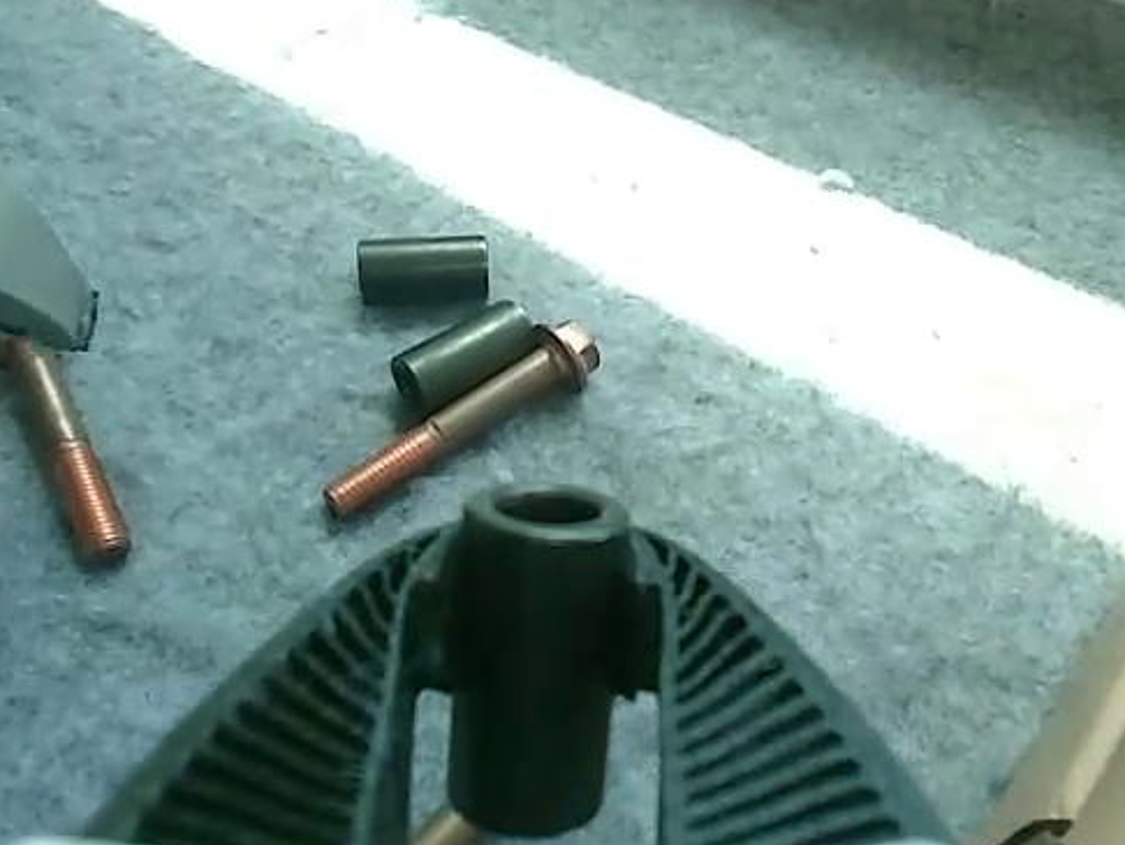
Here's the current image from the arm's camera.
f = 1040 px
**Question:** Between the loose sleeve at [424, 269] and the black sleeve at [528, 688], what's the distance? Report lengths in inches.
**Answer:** ~6.9 in

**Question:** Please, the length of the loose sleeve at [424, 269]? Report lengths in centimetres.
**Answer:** Somewhere around 3.4 cm.

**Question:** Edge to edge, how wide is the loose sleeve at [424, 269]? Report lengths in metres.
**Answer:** Probably around 0.018 m.

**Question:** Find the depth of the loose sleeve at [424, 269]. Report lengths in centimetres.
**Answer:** The camera is 27.6 cm from the loose sleeve at [424, 269].

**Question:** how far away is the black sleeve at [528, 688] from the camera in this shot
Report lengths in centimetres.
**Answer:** Roughly 11.7 cm.

